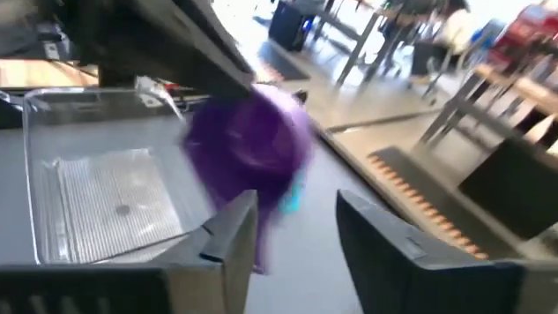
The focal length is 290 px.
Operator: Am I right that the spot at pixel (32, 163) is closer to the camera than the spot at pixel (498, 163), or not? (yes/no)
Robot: yes
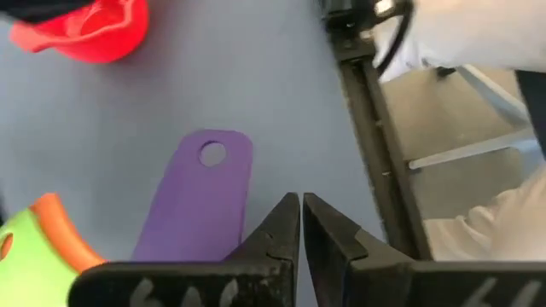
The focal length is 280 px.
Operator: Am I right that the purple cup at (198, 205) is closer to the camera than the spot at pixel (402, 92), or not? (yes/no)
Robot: yes
